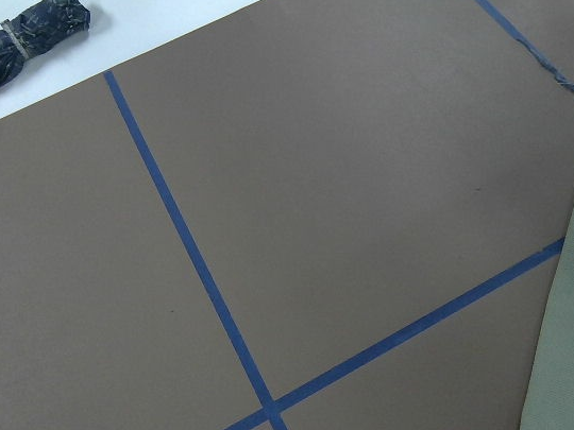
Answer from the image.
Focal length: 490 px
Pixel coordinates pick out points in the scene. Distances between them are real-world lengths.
For the log: distance between the point at (262, 373) and the point at (373, 330)?
Answer: 0.099 metres.
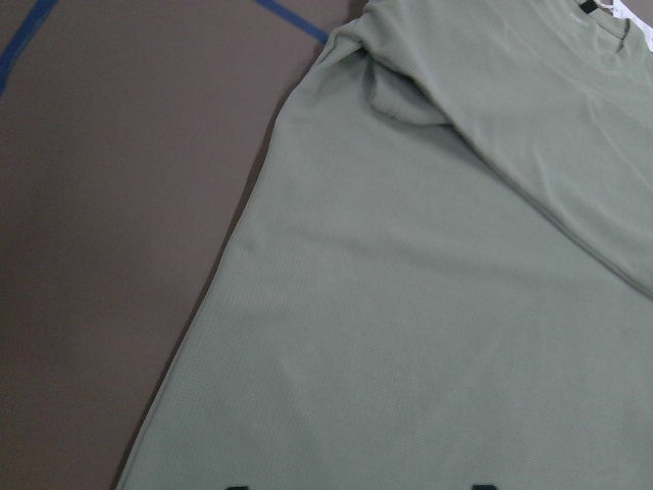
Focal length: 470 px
For the log: distance between the point at (340, 214) and the point at (390, 474)?
Answer: 0.169 metres.
